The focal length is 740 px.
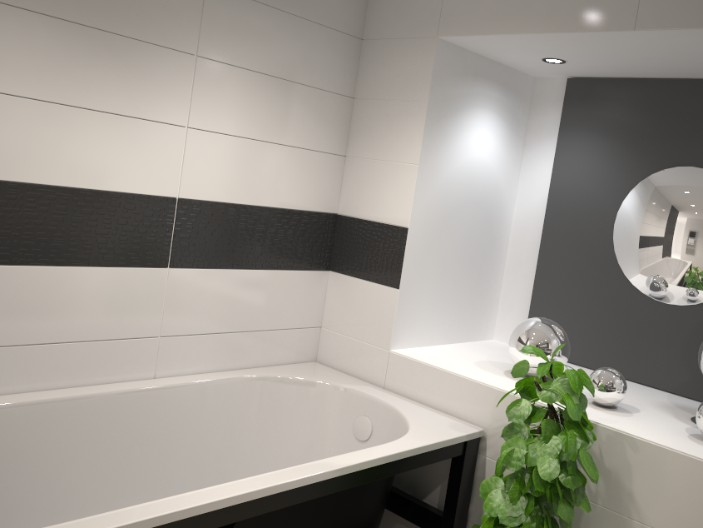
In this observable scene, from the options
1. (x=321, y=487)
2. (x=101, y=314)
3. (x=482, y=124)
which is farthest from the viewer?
(x=482, y=124)

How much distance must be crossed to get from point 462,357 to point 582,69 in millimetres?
1454

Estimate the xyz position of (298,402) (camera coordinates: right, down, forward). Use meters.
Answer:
(-0.24, 0.62, 3.32)

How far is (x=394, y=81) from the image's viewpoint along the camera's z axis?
3.33 metres

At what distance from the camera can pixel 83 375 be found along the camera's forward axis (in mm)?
2782

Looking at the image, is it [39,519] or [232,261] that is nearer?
[39,519]

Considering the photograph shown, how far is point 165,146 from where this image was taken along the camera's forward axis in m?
2.84

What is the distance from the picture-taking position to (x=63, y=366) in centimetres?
272

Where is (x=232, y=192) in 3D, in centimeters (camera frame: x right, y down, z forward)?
(-50, -30, 310)

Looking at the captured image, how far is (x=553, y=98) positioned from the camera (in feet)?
12.2

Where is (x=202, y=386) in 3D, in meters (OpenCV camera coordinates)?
(-0.61, 0.50, 3.07)

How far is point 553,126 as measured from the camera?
146 inches

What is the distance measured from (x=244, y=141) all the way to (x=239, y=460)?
1.37m

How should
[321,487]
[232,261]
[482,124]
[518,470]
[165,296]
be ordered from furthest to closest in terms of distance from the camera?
[482,124] > [232,261] > [165,296] > [518,470] > [321,487]

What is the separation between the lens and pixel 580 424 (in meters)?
2.45

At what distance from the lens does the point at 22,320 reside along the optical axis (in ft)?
8.46

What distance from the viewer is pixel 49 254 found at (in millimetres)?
2602

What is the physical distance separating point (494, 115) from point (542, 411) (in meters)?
1.55

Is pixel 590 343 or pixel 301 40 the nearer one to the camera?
pixel 301 40

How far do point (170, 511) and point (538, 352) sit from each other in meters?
1.31

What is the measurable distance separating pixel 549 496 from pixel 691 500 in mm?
468

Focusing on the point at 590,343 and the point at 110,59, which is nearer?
the point at 110,59

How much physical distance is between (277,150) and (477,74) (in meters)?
1.01
